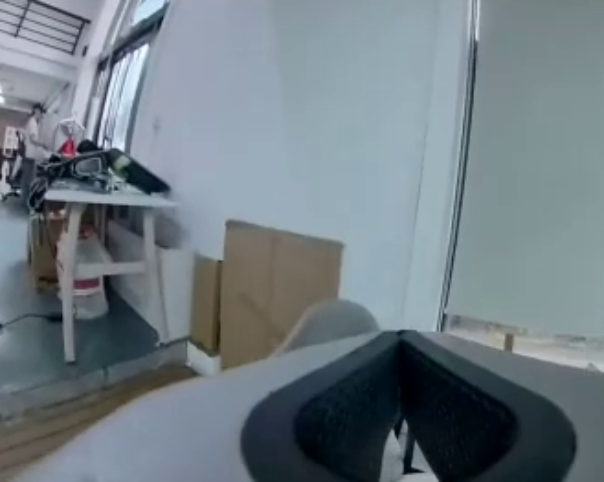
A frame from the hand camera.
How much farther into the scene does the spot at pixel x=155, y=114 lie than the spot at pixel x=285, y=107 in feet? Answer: approx. 2.5 feet
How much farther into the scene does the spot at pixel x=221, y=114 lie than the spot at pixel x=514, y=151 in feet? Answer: approx. 2.2 feet
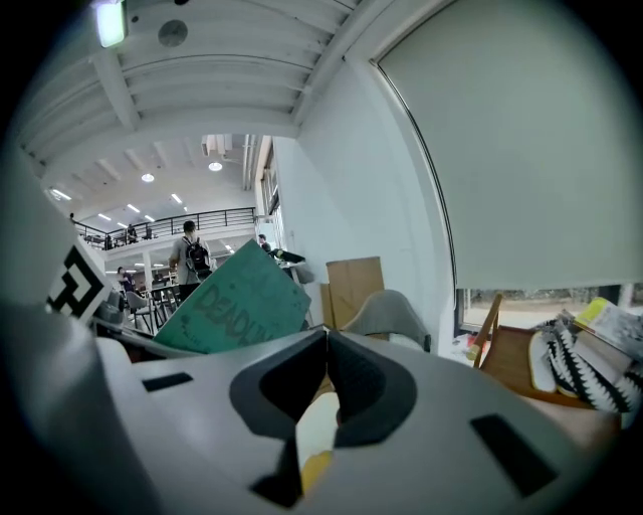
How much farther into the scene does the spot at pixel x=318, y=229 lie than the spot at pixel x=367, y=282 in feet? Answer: approx. 1.7 feet
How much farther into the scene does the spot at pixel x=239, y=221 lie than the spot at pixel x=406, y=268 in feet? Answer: approx. 16.8 feet
